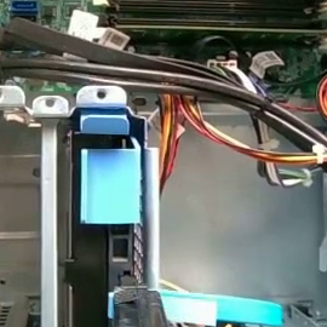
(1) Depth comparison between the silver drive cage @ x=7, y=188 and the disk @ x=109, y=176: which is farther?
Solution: I think the silver drive cage.
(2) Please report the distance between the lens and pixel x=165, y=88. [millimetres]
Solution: It's roughly 244 mm from the lens.
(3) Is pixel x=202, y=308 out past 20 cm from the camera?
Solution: no
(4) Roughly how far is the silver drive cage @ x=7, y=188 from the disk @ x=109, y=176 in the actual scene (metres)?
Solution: About 0.166 m, straight-line.
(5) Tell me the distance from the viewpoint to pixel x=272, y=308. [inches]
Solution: About 6.8 in.
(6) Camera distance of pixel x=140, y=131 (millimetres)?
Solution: Maybe 174 mm.
